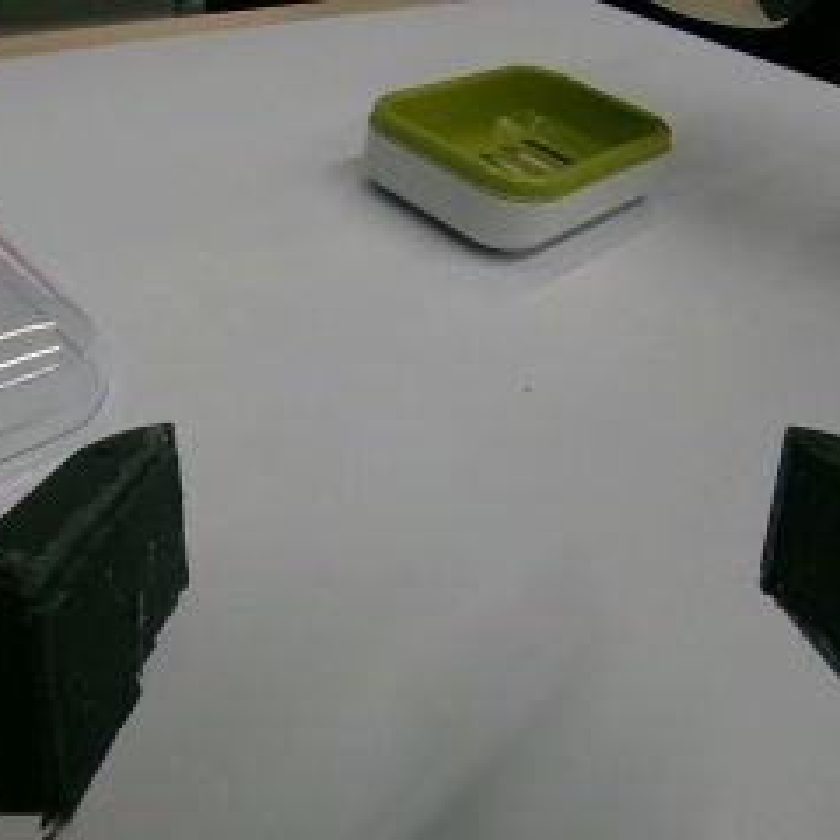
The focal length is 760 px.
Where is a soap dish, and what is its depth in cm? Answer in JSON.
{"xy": [537, 183], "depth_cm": 29.0}
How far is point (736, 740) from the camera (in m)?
0.177
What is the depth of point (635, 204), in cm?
37.2
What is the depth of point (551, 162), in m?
0.373
